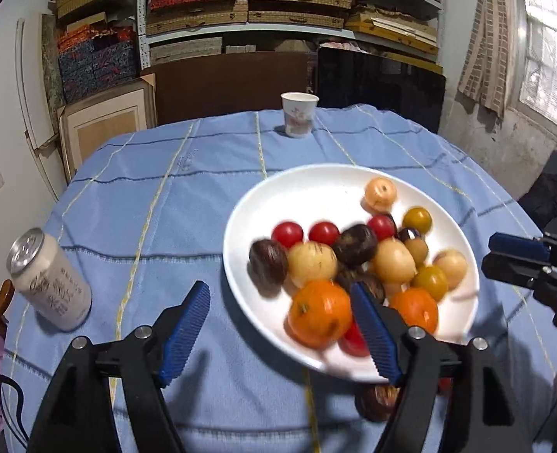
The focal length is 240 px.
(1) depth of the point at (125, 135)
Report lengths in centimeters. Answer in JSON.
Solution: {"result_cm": 49.0}
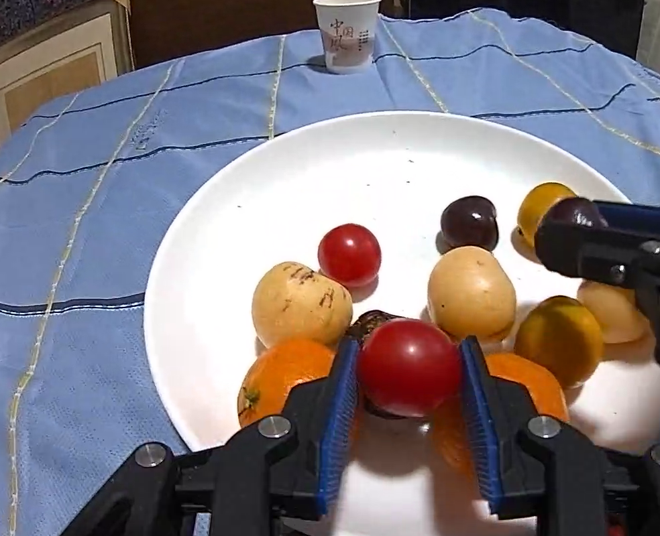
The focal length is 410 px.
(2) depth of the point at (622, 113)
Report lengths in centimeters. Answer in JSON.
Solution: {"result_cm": 31.3}
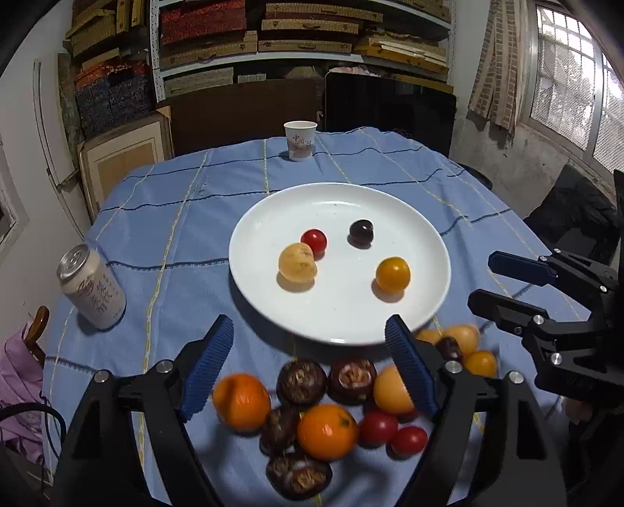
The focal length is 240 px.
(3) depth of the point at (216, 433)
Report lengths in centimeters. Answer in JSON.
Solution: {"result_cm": 14.8}
